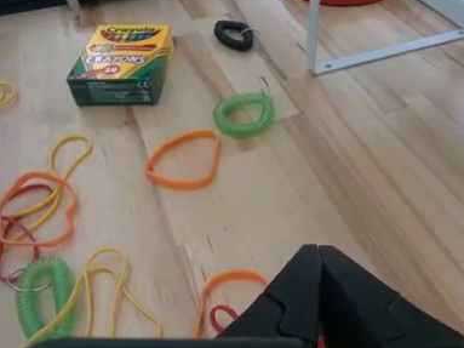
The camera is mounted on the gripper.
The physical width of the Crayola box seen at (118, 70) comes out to 8 cm.
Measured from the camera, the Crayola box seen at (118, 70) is 34 cm away.
